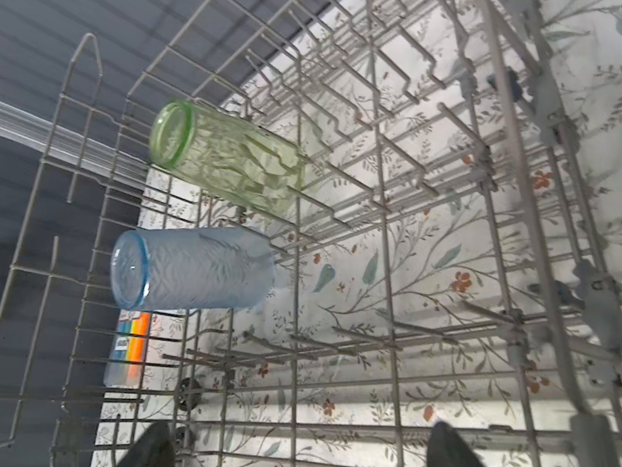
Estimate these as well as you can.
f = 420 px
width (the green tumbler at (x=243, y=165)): 2.7 inches
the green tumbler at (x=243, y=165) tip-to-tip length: 6.0 inches
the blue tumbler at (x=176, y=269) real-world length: 6.1 inches
